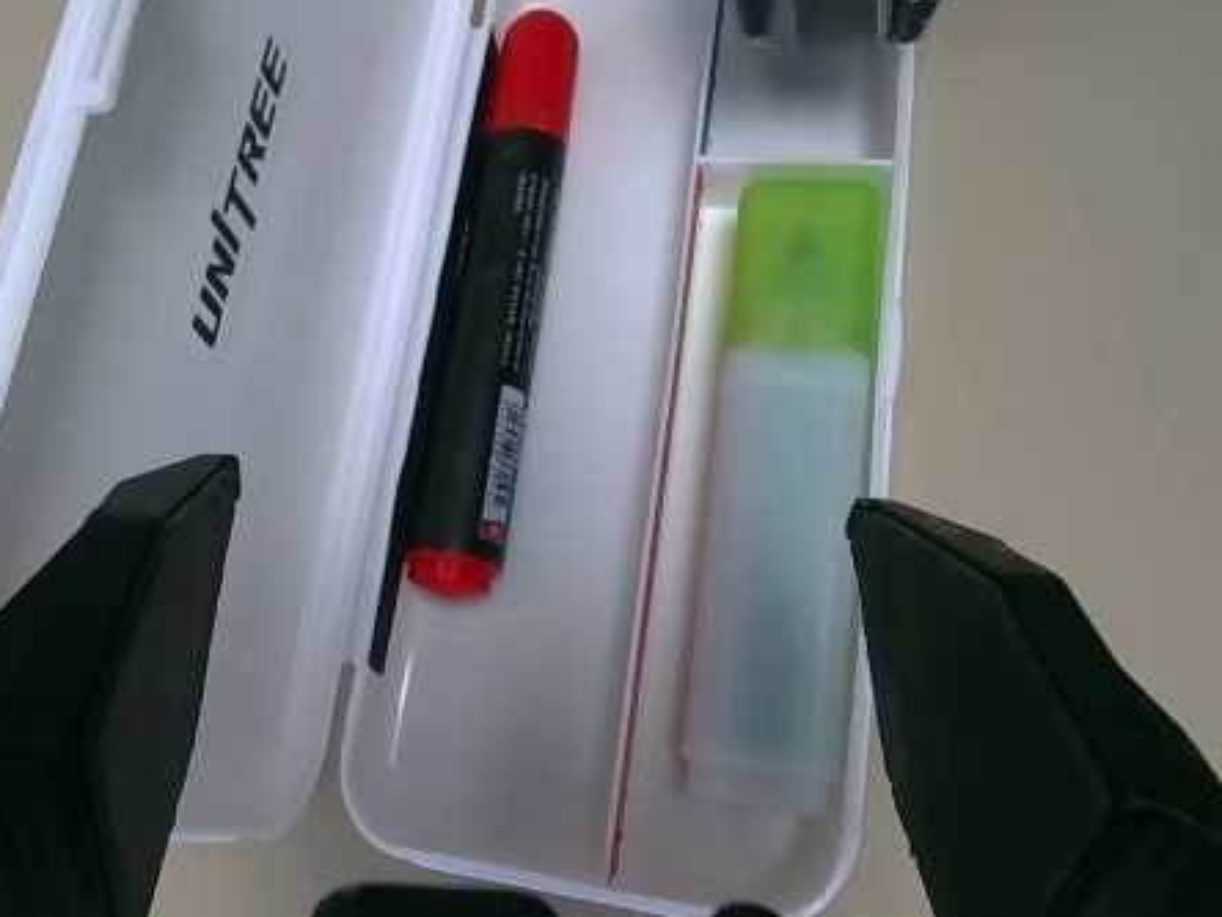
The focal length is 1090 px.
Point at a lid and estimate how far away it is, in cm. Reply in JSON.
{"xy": [188, 282], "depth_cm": 16.6}
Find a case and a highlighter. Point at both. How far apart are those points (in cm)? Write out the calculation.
Case: pixel (419, 780), depth ≈ 19.5 cm
Highlighter: pixel (785, 475), depth ≈ 19.3 cm
Gap across the image ≈ 8.5 cm
Depth gap = 19.5 - 19.3 = 0.2 cm
Total distance = √(gap across the image² + depth gap²) = √(8.5² + 0.2²) = 8.5 cm
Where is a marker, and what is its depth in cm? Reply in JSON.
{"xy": [502, 307], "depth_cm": 20.8}
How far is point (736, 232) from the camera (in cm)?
20.7
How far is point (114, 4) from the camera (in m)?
0.141
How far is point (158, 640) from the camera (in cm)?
9.5
